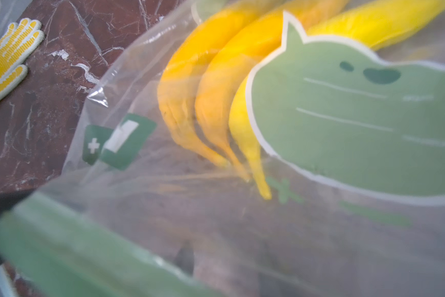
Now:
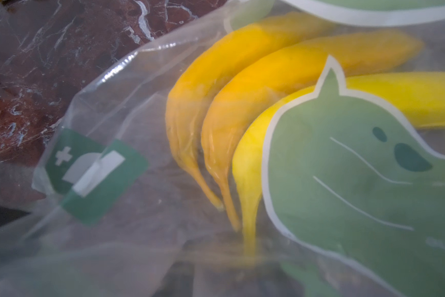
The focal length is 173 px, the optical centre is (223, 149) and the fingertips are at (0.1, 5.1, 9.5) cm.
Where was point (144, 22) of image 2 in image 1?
[90, 75]
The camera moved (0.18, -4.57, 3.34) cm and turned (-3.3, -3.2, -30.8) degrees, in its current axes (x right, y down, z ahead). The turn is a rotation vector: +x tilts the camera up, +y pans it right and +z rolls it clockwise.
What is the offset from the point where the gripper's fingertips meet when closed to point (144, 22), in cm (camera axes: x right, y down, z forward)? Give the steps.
Match in image 1: (90, 75)
Lens distortion: small, but non-square pixels can throw off triangulation
Estimated depth ≈ 21.7 cm
Right of the camera ≈ -10.0 cm
Down from the camera ≈ -14.9 cm
From the fingertips = (right, down, depth) − fingertips = (-10.0, -14.9, 21.7) − (0.1, 5.1, 9.5) = (-10.1, -20.0, 12.2) cm
Between the fingers? no
